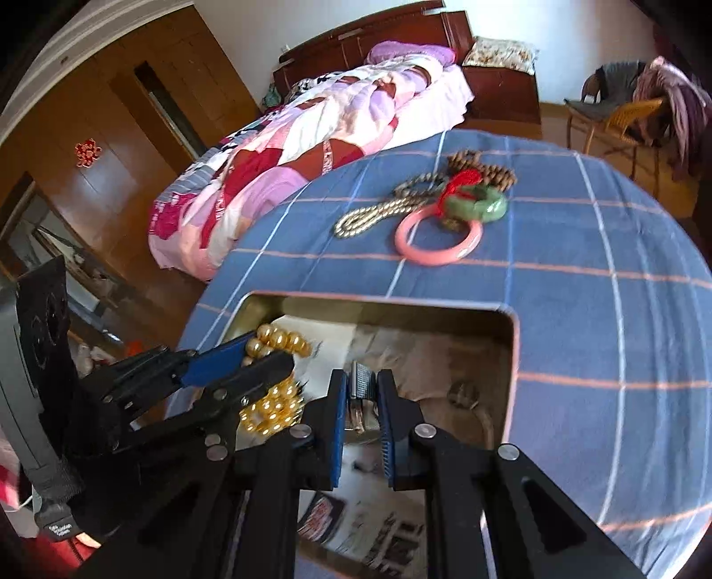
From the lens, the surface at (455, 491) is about 2.0 in away.
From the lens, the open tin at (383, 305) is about 6.4 in away.
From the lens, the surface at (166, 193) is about 51.3 in away.
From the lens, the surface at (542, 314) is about 6.1 in away.
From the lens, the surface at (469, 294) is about 7.4 in away.
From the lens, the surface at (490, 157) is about 10.3 in away.
